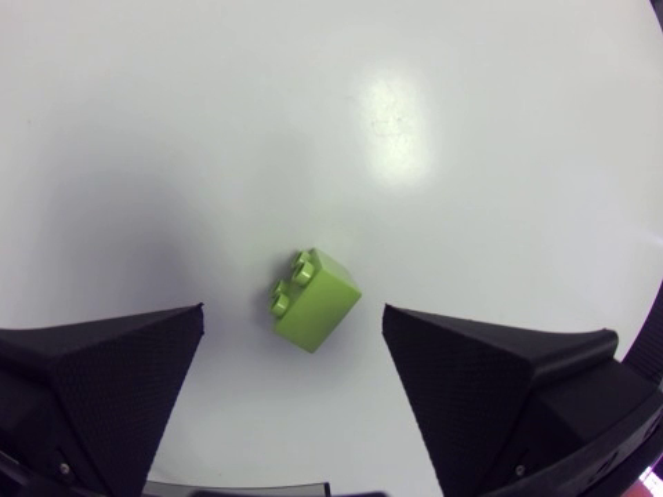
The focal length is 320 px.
Can you tell me which is farther away, the spot at pixel [97, 167] or the spot at pixel [311, 380]? Answer: the spot at pixel [311, 380]
I'd like the distance from the camera to the lime brick at [316, 300]. Answer in inches. Answer: roughly 4.5in
From where this photo was taken, how far away is the spot at pixel [69, 108] in inches? Answer: roughly 4.1in
How far does the spot at pixel [497, 329] lie from the point of view of this shot in inches? Answer: roughly 2.6in
What's the depth to the spot at pixel [40, 192] in inches? Answer: roughly 4.4in
Give the depth of the spot at pixel [474, 318] relative to the camera. Answer in inches. Answer: roughly 6.5in
Camera distance of the spot at pixel [246, 196] in inches? Answer: roughly 5.2in
Give the 3D distance separating the lime brick at [316, 300] and the spot at pixel [69, 108]. Answer in inches. Answer: roughly 6.1in
